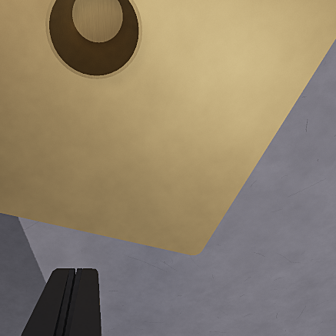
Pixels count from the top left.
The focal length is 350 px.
| distance from camera to the cup | 36.6 cm. |
